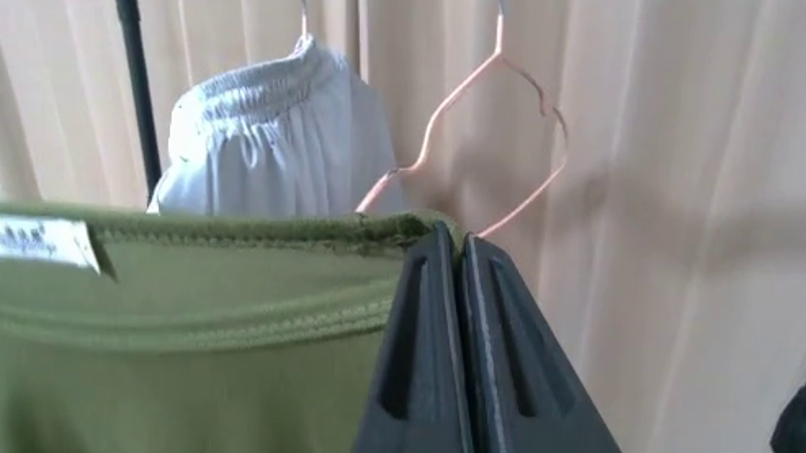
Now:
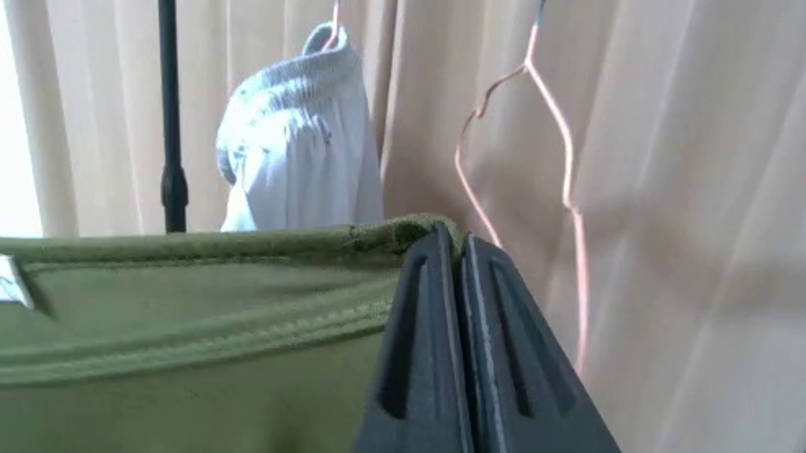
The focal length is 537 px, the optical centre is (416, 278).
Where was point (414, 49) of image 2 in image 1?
[379, 48]
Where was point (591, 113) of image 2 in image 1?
[559, 95]
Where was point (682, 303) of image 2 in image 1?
[669, 262]
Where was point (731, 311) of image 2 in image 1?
[716, 263]
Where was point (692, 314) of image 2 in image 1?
[679, 272]
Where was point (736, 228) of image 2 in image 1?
[711, 183]
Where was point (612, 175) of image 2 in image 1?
[587, 148]
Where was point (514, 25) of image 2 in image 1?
[474, 13]
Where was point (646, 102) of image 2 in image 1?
[611, 73]
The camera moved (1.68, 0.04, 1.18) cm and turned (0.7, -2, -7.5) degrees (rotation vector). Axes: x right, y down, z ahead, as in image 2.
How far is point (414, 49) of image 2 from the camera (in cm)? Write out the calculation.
Match in image 1: (379, 48)
Lens distortion: small
With the camera's turn undone = (379, 48) rotated by (-0.7, 2, 7.5) degrees = (428, 54)
Disparity in x = 428 - 414 = 14 px
Pixels from centre = 428 - 416 = 12 px
Depth = (focal length × move right - pixels from centre × move ahead) / disparity = (537 × 1.68 - 12 × 1.18) / 14 = (902.16 - 14.16) / 14 = 888 / 14 = 63.4 cm
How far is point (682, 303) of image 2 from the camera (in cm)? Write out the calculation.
Match in image 1: (669, 262)
Lens distortion: small
With the camera's turn undone = (669, 262) rotated by (-0.7, 2, 7.5) degrees = (692, 303)
Disparity in x = 692 - 682 = 10 px
Pixels from centre = 692 - 416 = 276 px
Depth = (focal length × move right - pixels from centre × move ahead) / disparity = (537 × 1.68 - 276 × 1.18) / 10 = (902.16 - 325.68) / 10 = 576.48 / 10 = 57.6 cm
